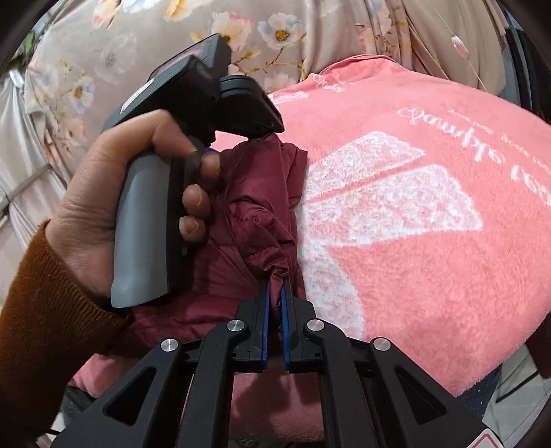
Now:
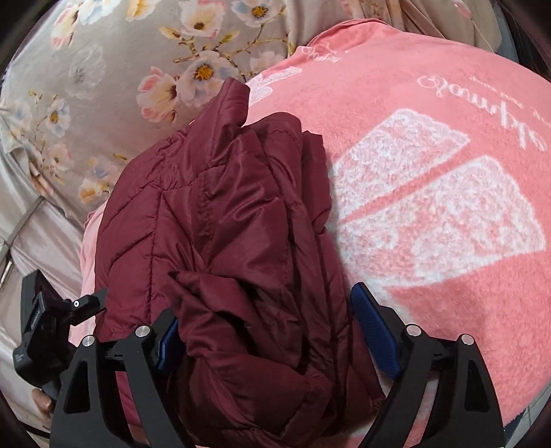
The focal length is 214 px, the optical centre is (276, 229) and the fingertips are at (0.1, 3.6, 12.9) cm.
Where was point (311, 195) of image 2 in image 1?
[289, 186]
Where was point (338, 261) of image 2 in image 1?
[295, 226]
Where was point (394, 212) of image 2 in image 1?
[342, 198]
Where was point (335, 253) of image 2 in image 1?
[294, 222]
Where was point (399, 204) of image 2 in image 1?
[347, 193]
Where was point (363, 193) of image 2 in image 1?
[323, 186]
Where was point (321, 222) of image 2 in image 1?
[292, 203]
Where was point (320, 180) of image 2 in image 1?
[297, 178]
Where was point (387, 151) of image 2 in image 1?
[350, 160]
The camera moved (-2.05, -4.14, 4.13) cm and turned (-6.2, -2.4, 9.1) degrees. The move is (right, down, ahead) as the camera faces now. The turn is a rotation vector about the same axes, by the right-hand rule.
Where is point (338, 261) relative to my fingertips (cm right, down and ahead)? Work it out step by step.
Same point in image 1: (295, 226)
Lens distortion: small
Corrected for the turn = (295, 226) rotated by (6.2, 2.4, -9.1) degrees = (302, 199)
Parallax in y = 199 - 261 = -62 px
Pixels from centre = 199 - 229 = -30 px
Depth = (focal length * move down - pixels from centre * move ahead) / parallax = (214 * (-4.14) - (-30) * 4.13) / (-62) = (-885.96 - (-123.9)) / (-62) = -762.06 / (-62) = 12.3 cm
Right of the camera = (x - centre x) * depth / focal length = (338 - 276) * 12.3 / 214 = 3.6 cm
Down from the camera = (y - centre y) * depth / focal length = (261 - 229) * 12.3 / 214 = 1.8 cm
From the fingertips = (right, down, depth) - fingertips = (3.6, 1.8, 12.3) - (0.1, 3.6, 12.9) = (3.5, -1.8, -0.6) cm
Between the fingers? no
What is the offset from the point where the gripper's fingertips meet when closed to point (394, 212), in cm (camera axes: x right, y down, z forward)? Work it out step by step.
Same point in image 1: (342, 198)
Lens distortion: large, but it mostly cancels out here
Corrected for the turn = (342, 198) rotated by (6.2, 2.4, -9.1) degrees = (346, 162)
Parallax in y = 162 - 212 = -50 px
Pixels from centre = 162 - 229 = -67 px
Depth = (focal length * move down - pixels from centre * move ahead) / parallax = (214 * (-4.14) - (-67) * 4.13) / (-50) = (-885.96 - (-276.71)) / (-50) = -609.25 / (-50) = 12.2 cm
Right of the camera ~ 7.6 cm
Down from the camera ~ -1.1 cm
From the fingertips = (right, down, depth) - fingertips = (7.6, -1.1, 12.2) - (0.1, 3.6, 12.9) = (7.5, -4.7, -0.7) cm
Between the fingers? no
